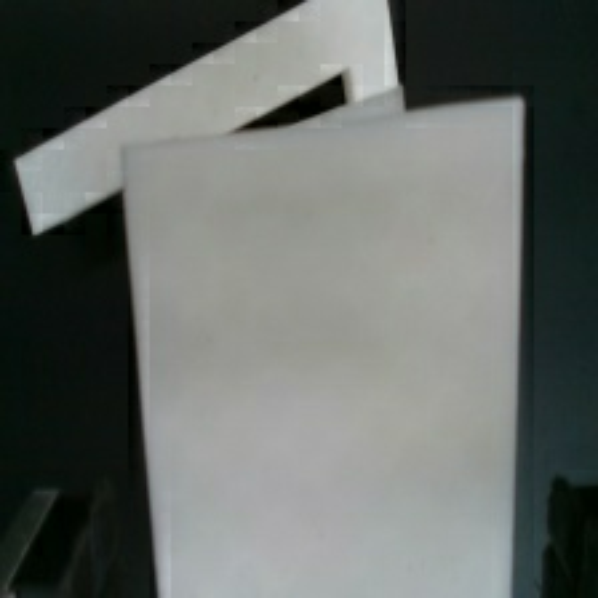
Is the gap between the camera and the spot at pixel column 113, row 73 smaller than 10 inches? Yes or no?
Yes.
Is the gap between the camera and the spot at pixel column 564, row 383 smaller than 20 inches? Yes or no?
Yes.
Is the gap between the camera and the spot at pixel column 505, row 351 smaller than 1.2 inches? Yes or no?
No.
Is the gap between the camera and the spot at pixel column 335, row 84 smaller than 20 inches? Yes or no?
Yes.
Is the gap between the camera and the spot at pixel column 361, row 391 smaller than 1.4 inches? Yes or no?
No.
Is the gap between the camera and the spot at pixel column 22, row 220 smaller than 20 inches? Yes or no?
Yes.
